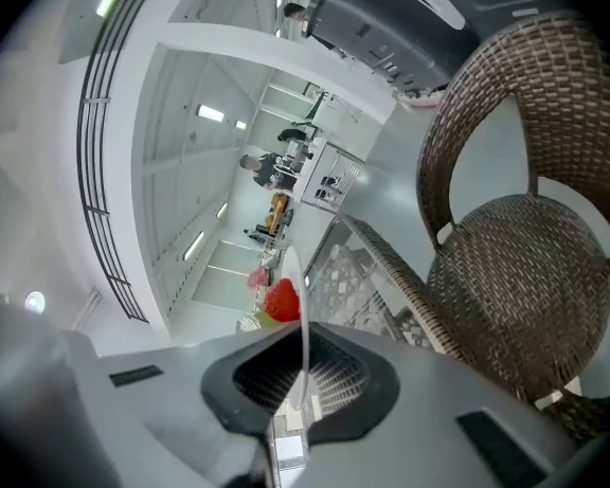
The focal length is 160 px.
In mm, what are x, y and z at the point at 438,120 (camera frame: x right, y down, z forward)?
(229, -211, 180)

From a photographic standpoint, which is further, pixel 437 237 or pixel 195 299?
pixel 195 299

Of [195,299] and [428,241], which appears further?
[195,299]

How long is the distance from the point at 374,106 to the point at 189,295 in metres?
5.136

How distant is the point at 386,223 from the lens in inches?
39.16

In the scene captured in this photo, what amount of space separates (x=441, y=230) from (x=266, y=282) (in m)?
5.004

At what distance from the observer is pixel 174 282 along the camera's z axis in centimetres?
313.3

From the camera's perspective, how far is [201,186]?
336.0 cm

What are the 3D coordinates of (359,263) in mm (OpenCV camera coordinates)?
(90, 32, 255)

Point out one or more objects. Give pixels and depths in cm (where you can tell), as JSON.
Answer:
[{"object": "strawberry", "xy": [283, 301], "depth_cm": 14.1}, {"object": "plate", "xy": [304, 315]}]

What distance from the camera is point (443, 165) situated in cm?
22.9

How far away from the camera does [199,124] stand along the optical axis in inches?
87.18

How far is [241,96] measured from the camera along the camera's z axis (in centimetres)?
318.7

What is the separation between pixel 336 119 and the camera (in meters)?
3.090

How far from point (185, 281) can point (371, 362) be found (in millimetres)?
5171

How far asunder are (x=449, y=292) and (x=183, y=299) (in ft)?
16.012

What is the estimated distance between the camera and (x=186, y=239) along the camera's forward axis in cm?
328.0

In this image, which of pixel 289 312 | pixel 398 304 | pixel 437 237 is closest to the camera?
pixel 289 312
